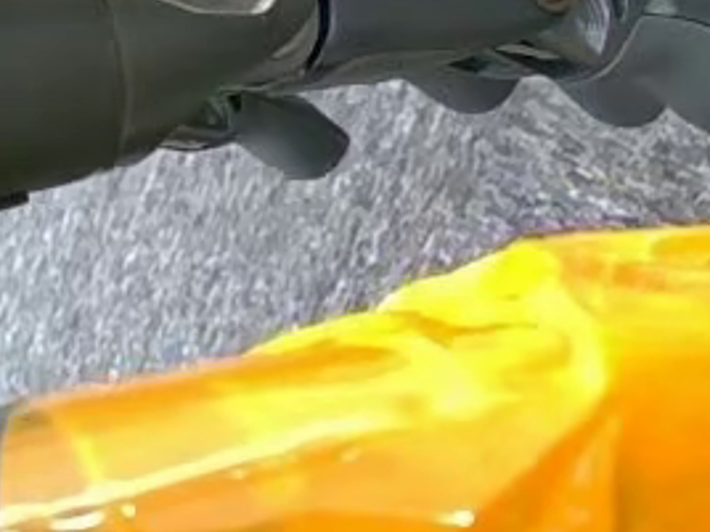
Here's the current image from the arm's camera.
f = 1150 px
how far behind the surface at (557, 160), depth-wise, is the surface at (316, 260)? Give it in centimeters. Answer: 11.3 centimetres
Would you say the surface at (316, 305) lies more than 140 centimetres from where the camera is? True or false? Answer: false
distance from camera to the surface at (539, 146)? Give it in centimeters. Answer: 69.4 centimetres
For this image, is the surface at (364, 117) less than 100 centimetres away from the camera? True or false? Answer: true
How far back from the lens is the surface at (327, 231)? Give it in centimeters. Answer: 79.4 centimetres
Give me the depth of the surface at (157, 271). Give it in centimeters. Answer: 89.7 centimetres
